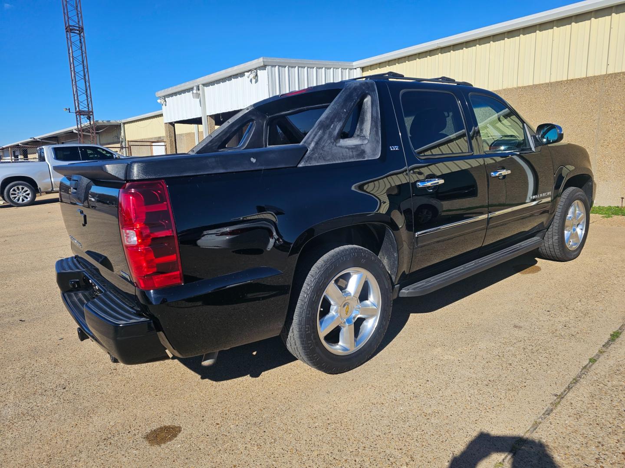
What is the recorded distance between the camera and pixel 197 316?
2146 millimetres

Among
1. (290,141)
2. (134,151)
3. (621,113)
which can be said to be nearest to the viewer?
(290,141)

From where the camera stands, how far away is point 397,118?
3.11 meters

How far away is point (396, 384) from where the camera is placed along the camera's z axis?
105 inches

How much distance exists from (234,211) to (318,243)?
28.9 inches

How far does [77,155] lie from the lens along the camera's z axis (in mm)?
13109

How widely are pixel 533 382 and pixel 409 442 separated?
958mm

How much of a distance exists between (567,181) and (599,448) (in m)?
3.41

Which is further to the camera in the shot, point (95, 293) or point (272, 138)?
point (272, 138)

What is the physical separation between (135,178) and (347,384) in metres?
1.72

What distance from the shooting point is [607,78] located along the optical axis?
24.8ft

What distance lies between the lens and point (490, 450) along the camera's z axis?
206 cm

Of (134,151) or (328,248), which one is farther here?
(134,151)

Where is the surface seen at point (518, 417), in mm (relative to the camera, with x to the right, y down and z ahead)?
(1074, 958, 2287)

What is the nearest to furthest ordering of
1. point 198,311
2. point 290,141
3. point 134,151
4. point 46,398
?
point 198,311
point 46,398
point 290,141
point 134,151

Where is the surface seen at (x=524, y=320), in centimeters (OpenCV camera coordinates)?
(168, 69, 349)

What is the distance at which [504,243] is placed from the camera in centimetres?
404

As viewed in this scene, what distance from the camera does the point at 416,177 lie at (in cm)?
303

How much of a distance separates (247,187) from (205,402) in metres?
1.31

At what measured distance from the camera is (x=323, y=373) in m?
2.86

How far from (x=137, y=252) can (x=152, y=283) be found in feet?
0.52

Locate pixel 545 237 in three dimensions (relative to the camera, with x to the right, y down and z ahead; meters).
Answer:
(2.54, 0.04, 4.79)

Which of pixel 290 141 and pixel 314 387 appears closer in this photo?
pixel 314 387
